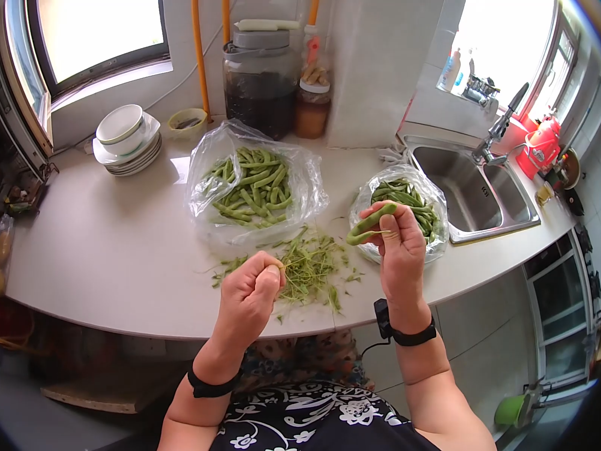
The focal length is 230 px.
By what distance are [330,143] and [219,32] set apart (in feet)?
1.306

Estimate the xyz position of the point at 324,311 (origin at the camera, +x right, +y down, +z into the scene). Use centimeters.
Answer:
(4.2, 14.3, 36.5)

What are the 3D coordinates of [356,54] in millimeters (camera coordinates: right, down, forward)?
(115, -327, 350)

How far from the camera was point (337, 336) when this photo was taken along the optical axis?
0.515 metres

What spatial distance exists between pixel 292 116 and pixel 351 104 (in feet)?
0.519

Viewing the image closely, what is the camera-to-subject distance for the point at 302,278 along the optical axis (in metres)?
0.379

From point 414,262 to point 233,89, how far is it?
458 millimetres

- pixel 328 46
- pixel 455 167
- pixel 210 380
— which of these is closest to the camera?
pixel 210 380

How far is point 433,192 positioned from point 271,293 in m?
0.439

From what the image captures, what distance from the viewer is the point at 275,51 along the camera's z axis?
36.7 centimetres

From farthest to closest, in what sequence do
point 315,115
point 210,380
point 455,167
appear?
point 455,167
point 315,115
point 210,380

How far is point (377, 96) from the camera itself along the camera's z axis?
437 mm

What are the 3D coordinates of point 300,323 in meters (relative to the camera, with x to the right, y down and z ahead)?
(0.002, 0.157, 0.349)

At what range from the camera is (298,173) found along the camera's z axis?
441 millimetres

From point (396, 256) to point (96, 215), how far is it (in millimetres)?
682

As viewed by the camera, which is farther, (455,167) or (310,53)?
(455,167)

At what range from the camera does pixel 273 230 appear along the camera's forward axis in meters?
0.376

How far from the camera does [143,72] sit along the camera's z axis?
0.449m

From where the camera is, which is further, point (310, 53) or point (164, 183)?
point (164, 183)

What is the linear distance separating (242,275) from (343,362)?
1.365ft

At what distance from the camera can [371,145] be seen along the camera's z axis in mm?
574

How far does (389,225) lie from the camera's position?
26.6cm
